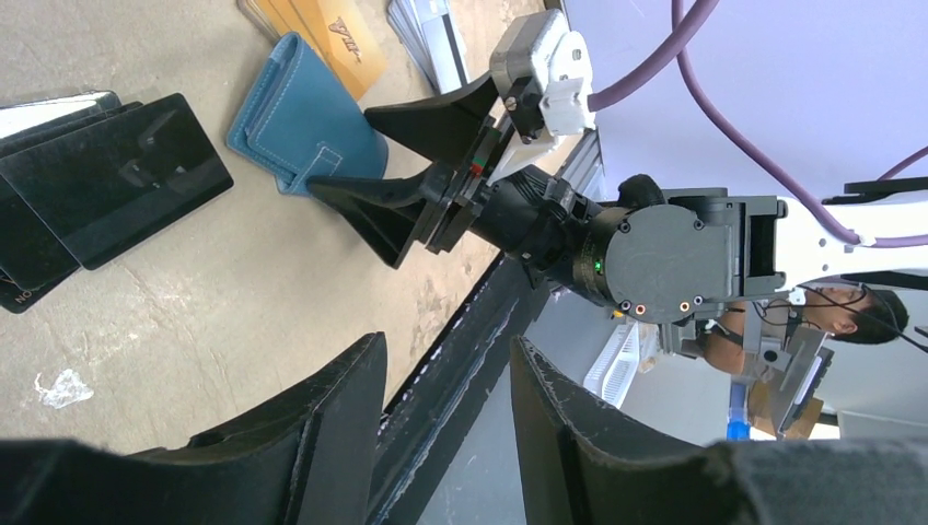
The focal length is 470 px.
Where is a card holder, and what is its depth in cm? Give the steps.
Position in the image: (301, 131)
Opposite edges: (262, 167), (348, 93)
Size in the image = sqrt((348 - 262)^2 + (167 - 93)^2) = 113 px
True size: about 7.6 cm
Distance from the camera = focal length * true size / size in the image = 470 * 7.6 / 113 = 31.6 cm
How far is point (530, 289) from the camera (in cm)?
63.7
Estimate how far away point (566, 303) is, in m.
0.76
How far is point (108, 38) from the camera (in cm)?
22.4
